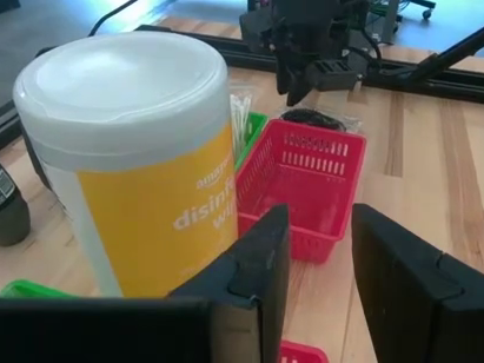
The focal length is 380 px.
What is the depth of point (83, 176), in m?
0.177
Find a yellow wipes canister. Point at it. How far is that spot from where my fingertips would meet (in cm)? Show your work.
Where the fingertips would meet: pixel (326, 221), depth: about 11.0 cm
Yellow wipes canister: pixel (141, 163), depth: about 17.9 cm
Ahead = object depth - fingertip depth = 17.9 - 11.0 = 6.9 cm
Right of the fingertips: about -8.0 cm
Down from the fingertips: about -1.5 cm
Straight-line distance = sqrt(ahead^2 + right^2 + down^2) = sqrt(6.9^2 + (-8.0)^2 + (-1.5)^2) = 10.7 cm
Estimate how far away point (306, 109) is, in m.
0.575
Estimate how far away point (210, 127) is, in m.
0.200
